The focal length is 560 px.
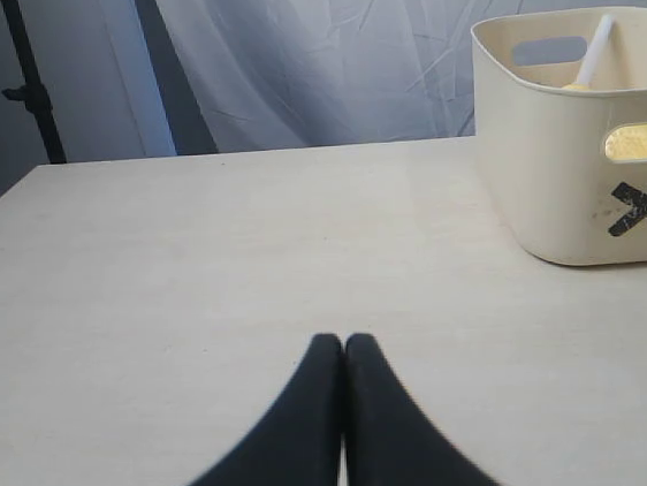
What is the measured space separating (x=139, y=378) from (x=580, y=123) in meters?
0.331

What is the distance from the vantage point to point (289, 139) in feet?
3.072

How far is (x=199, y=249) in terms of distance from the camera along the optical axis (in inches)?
20.31

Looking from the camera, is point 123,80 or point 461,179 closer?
point 461,179

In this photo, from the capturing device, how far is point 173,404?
1.191 ft

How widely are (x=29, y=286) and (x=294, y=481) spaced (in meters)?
0.495

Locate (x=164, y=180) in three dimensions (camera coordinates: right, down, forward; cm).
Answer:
(-18.1, -7.2, 64.9)

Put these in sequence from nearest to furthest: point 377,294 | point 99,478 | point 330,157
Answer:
point 99,478, point 377,294, point 330,157

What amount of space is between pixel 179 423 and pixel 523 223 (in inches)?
11.21

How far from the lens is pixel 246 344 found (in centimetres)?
40.1

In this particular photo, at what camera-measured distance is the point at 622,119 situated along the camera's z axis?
349 mm

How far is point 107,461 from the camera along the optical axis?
33.3 centimetres

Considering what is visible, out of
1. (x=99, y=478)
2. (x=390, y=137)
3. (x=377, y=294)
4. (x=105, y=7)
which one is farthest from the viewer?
(x=105, y=7)

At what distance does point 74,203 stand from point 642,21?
60.0 cm

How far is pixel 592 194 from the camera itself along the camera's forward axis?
38.3 cm

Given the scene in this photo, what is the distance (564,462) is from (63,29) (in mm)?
1018

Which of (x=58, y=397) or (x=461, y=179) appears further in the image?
(x=461, y=179)

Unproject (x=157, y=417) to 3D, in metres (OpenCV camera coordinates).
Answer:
(-0.101, 0.106, 0.356)

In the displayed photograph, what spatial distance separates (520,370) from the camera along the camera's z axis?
352 mm

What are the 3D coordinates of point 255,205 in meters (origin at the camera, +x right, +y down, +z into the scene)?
(-0.069, -0.038, 0.574)

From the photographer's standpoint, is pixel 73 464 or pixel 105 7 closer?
pixel 73 464

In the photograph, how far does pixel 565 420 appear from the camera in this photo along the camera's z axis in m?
0.318

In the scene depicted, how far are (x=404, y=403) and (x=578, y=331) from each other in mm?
328
